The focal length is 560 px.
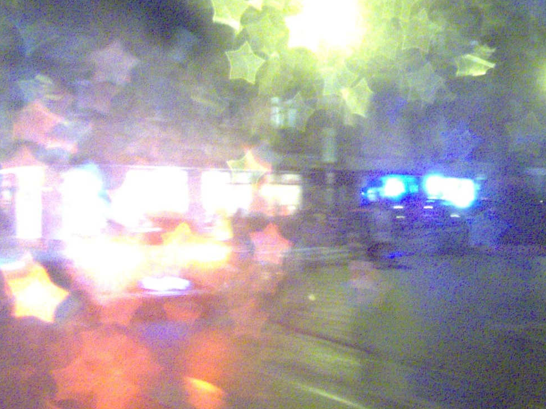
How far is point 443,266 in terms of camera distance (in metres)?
13.3

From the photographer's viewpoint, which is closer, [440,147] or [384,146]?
[384,146]

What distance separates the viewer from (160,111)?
2558 centimetres

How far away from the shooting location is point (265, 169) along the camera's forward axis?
29.4 metres

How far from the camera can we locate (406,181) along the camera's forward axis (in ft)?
118

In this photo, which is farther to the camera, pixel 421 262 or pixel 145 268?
pixel 421 262

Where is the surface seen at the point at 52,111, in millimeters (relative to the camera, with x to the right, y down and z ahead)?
(-9271, -3830, 23731)

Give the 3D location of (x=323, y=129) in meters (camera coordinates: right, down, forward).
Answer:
(2.96, -4.24, 32.26)

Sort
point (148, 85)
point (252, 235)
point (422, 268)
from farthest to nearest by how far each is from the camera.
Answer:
point (148, 85)
point (252, 235)
point (422, 268)

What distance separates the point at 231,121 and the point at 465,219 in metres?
14.1

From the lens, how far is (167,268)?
6.88m

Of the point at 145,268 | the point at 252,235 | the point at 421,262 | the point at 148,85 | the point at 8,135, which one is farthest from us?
the point at 8,135

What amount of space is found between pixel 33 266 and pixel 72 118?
10728 mm

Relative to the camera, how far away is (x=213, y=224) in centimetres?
2739

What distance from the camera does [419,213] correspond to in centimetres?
2930

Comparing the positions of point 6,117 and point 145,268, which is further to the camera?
point 6,117

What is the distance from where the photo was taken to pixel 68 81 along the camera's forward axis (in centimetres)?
2406

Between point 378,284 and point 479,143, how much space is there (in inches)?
1489

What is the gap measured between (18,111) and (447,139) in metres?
28.8

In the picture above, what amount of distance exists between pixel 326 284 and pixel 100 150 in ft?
51.5

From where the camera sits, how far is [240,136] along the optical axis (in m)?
28.3

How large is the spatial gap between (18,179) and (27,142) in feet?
6.16

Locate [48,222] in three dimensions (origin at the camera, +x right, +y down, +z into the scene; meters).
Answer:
(-9.34, 0.71, 23.68)
